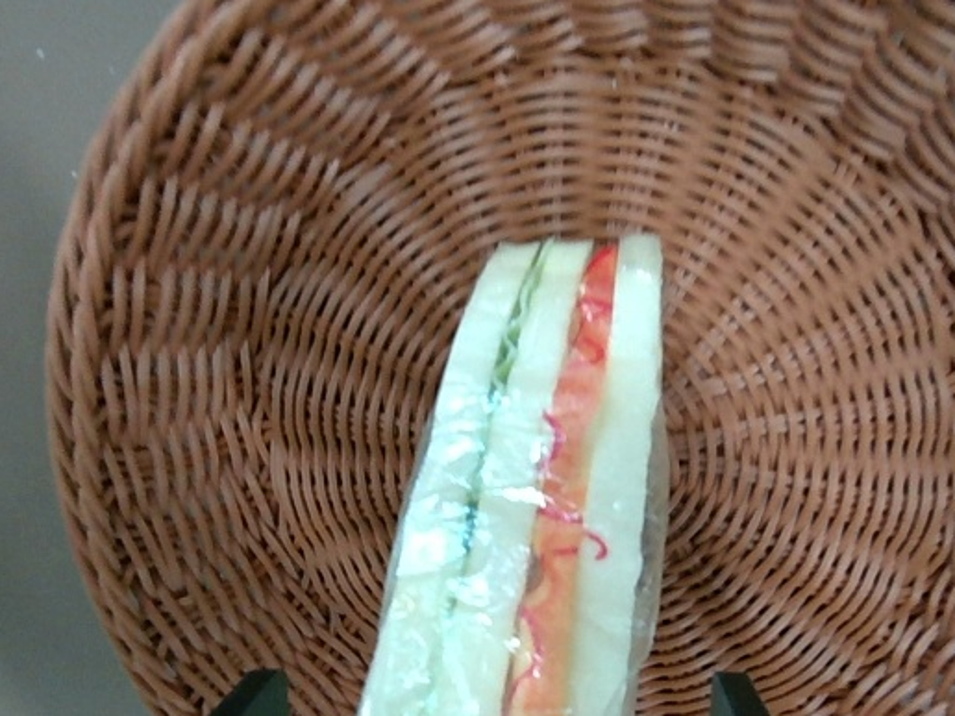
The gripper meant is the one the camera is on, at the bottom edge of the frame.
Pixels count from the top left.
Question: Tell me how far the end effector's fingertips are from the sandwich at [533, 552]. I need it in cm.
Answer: 4.4 centimeters

